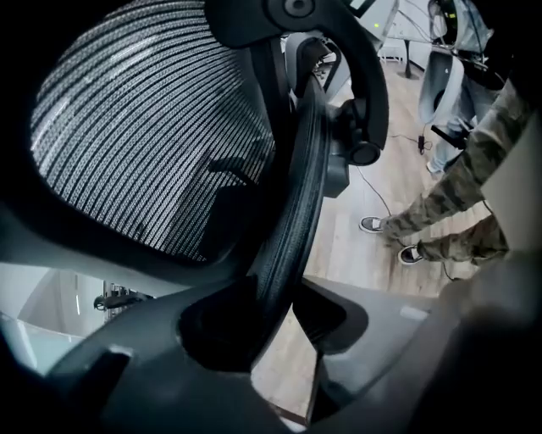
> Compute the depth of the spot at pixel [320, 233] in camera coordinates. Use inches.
Around 35in.
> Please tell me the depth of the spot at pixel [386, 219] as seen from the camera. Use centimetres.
Around 62cm.
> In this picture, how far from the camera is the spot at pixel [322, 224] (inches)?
Around 36in.
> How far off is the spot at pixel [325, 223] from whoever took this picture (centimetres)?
Around 89cm.
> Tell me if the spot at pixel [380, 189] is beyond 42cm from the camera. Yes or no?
Yes.
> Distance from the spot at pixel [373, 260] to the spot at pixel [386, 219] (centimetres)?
Around 27cm.
